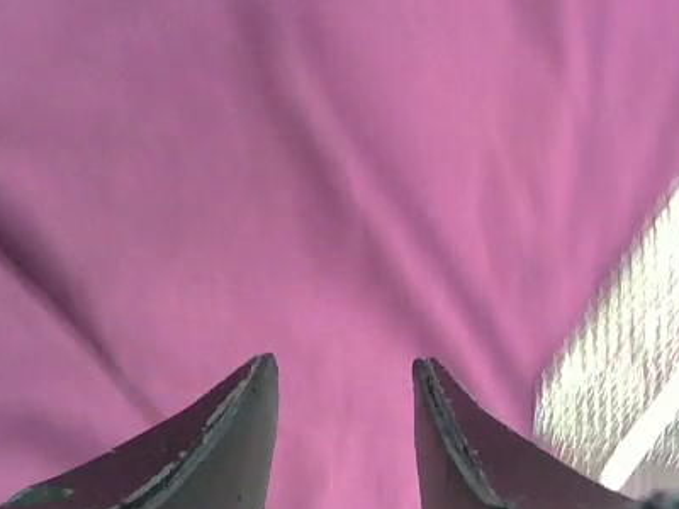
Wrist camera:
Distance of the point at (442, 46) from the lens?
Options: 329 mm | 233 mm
233 mm
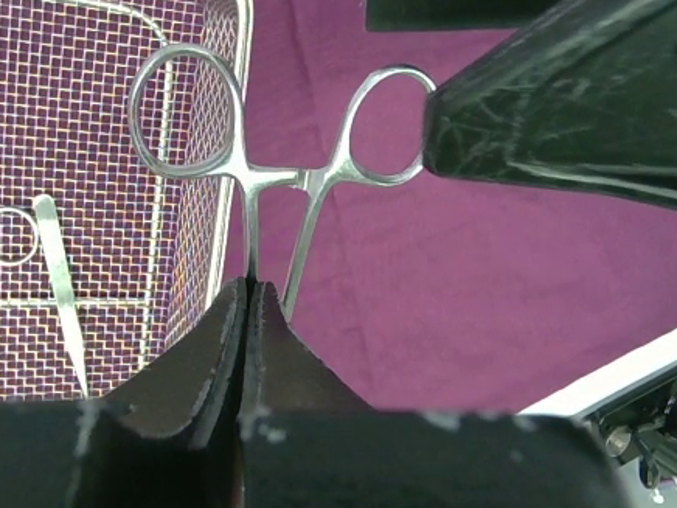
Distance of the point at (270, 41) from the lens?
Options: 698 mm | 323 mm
323 mm
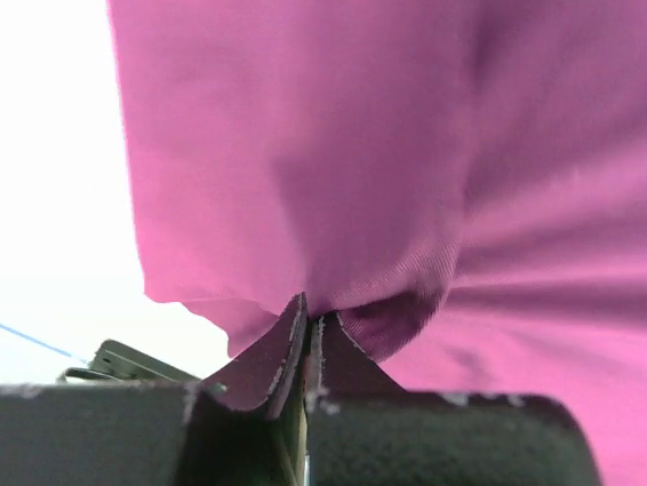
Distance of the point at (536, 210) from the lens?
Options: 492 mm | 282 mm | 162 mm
162 mm
